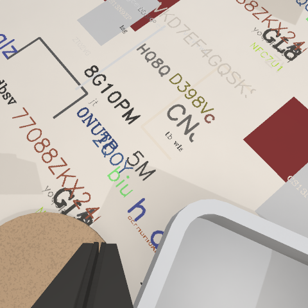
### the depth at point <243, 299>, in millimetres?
Estimated at 162 millimetres.

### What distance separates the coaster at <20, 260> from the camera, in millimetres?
About 163 millimetres.

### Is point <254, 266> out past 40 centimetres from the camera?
No.

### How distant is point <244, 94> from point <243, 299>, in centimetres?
Approximately 13.8 centimetres.

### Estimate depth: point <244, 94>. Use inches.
About 8.0 inches from the camera.

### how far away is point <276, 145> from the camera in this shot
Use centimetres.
Point <276, 145> sits about 19.3 centimetres away.

